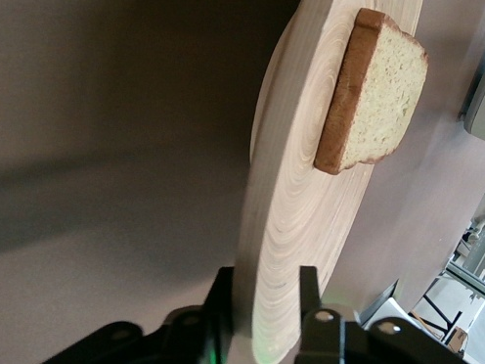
In the gripper's forward direction, the gap from the tips to the bread measures 32 millimetres.
Relative to where the jaws point in the wrist view, the bread is 96 millimetres up.
Aligning the TCP with the bread requires a shift to the right.
